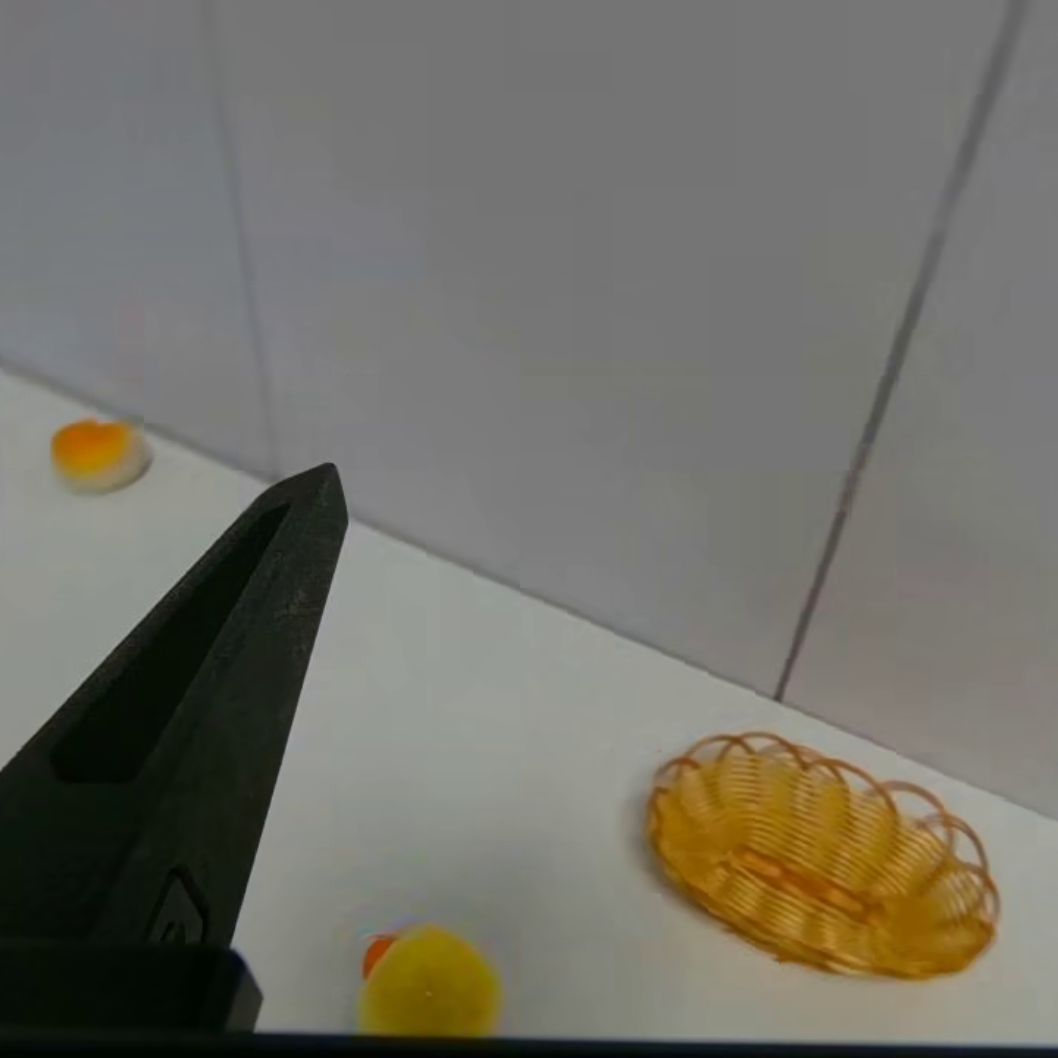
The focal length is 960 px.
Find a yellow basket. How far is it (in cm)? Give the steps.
Position in the image: (813, 854)
Edge pixels: (649, 801), (995, 925)
Apparent span = √((995 − 649)² + (925 − 801)²) = 368 px
Actual span ≈ 18.1 cm
Distance = focal length × actual span / apparent span = 960 × 18.1 / 368 = 47.2 cm
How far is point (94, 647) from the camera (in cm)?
59.5
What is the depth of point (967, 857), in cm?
52.3
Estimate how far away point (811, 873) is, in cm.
50.0
